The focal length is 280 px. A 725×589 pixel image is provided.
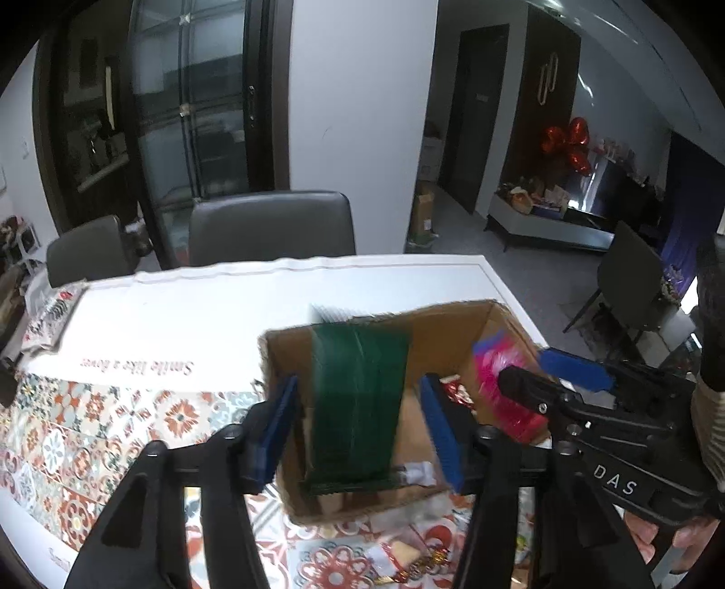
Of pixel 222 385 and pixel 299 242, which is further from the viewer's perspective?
pixel 299 242

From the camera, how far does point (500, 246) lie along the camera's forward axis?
2.138 metres

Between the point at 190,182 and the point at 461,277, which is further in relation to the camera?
the point at 190,182

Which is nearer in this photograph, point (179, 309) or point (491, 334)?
point (491, 334)

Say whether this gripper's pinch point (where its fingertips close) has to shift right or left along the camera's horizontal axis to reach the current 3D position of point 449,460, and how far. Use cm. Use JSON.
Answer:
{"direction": "right", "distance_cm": 3.0}

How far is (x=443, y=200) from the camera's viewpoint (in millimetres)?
2783

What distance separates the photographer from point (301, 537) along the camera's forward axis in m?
0.209

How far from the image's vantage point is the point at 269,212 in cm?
53.9

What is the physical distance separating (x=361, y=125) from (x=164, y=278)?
0.974 m

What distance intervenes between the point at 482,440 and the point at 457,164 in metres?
3.335

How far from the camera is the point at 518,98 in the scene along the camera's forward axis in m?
1.474

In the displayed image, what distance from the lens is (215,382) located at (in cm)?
33.5

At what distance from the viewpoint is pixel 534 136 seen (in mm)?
1666

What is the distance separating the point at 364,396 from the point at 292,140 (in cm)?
118.0

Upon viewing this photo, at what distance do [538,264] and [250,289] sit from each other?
2324 mm

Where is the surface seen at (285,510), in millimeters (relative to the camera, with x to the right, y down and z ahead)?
(-41, 112, 120)

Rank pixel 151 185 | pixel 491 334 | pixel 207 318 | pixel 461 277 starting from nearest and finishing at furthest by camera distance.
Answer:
pixel 491 334 → pixel 207 318 → pixel 461 277 → pixel 151 185

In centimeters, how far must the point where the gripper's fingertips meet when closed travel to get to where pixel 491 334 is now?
20.3

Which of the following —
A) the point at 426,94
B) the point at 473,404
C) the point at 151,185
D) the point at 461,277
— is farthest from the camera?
the point at 151,185

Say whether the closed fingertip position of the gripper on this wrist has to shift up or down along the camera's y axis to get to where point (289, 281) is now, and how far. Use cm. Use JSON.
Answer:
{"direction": "up", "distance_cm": 8.3}

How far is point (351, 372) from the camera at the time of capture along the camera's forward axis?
0.128 meters

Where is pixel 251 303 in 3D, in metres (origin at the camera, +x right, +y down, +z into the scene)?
(-0.183, -0.008, 0.448)

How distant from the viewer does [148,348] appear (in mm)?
358

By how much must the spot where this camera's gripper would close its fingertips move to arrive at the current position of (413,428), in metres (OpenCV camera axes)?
(0.063, 0.104, 0.168)

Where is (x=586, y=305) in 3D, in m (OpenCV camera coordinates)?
(1.331, -0.016, 1.234)

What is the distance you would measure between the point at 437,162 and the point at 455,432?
3598 mm

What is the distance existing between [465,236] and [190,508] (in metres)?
2.395
